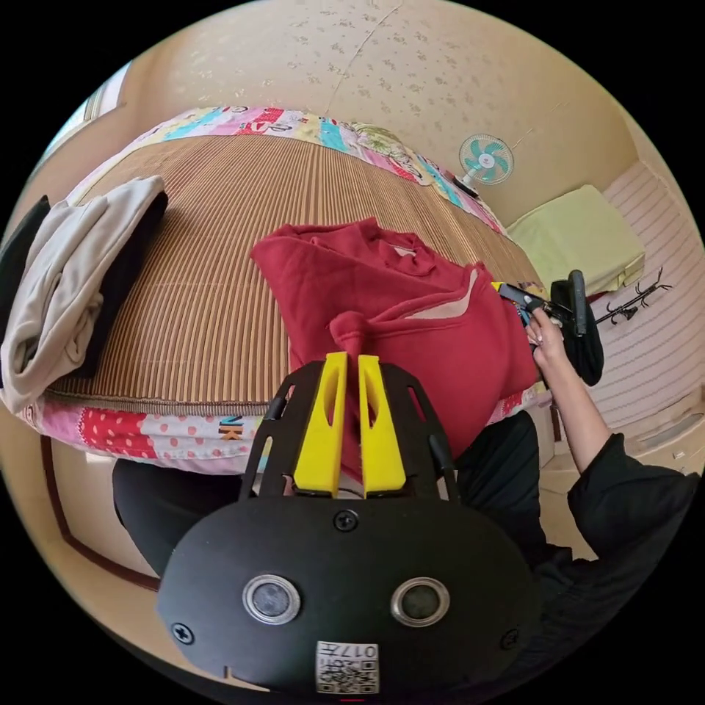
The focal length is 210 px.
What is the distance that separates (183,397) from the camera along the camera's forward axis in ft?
0.579

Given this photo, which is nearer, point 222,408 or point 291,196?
point 222,408

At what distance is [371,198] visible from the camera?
18.76 inches

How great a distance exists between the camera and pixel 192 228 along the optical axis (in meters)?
0.242

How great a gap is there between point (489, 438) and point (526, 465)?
13.7cm

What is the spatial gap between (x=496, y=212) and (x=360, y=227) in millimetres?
2261

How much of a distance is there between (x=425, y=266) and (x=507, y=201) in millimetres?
2238

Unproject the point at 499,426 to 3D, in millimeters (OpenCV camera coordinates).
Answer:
(421, 190, 502)

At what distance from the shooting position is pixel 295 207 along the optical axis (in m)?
0.344

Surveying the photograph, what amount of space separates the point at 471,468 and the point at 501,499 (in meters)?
0.136

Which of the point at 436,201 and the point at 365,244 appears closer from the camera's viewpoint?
the point at 365,244

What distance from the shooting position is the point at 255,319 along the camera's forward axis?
239 mm

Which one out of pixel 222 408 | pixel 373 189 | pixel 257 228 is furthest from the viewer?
pixel 373 189

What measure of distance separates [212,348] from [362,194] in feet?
1.794

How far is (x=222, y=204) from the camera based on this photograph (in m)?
0.279

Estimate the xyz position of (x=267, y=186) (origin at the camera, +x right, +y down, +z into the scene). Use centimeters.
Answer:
(-19.6, -38.8, 33.8)

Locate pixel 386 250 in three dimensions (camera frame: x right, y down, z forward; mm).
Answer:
(57, -204, 349)

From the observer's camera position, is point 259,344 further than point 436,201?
No

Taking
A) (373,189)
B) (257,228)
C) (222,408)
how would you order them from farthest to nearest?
(373,189) > (257,228) > (222,408)

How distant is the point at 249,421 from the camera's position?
20.4 cm

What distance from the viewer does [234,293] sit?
0.239 meters

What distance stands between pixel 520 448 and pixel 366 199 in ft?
2.618

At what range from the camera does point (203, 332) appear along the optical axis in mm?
208
